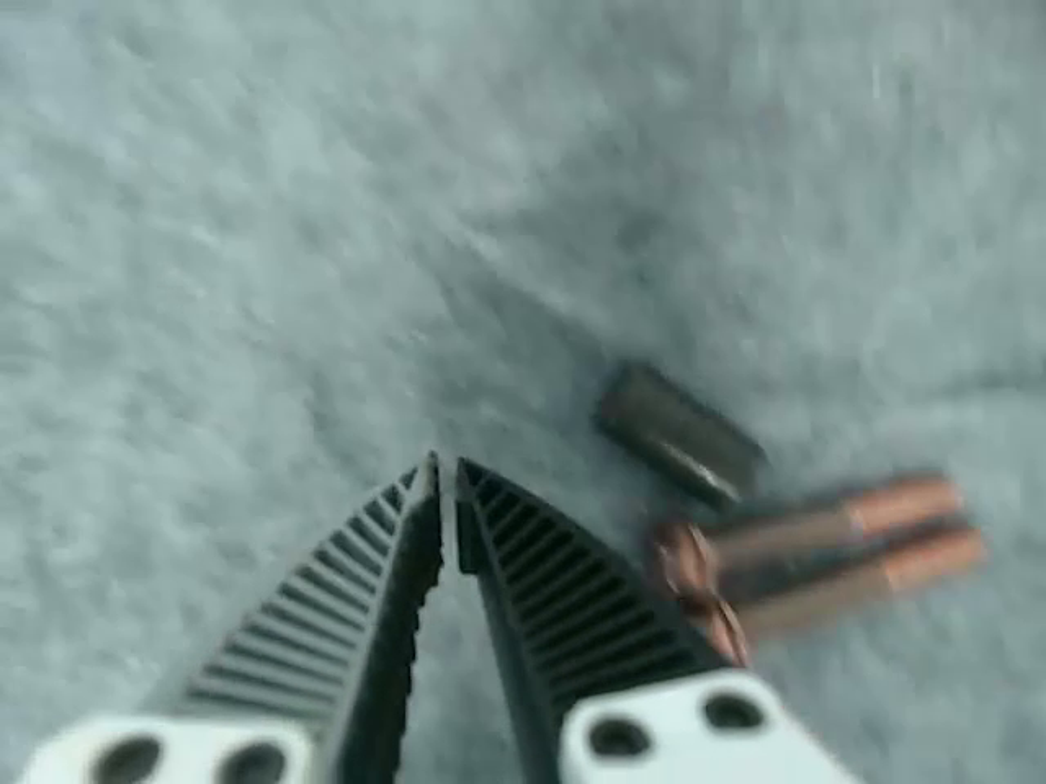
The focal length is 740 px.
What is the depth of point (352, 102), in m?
0.16
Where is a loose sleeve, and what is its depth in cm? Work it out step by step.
Pixel: (679, 433)
Endpoints: (606, 384), (754, 489)
Size in the image = sqrt((754 - 606)^2 + (489 - 384)^2) = 181 px
True size: about 4.0 cm
Depth = focal length * true size / size in the image = 740 * 4.0 / 181 = 16.4 cm
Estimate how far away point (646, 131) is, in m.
0.16
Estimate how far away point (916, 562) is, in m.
0.17
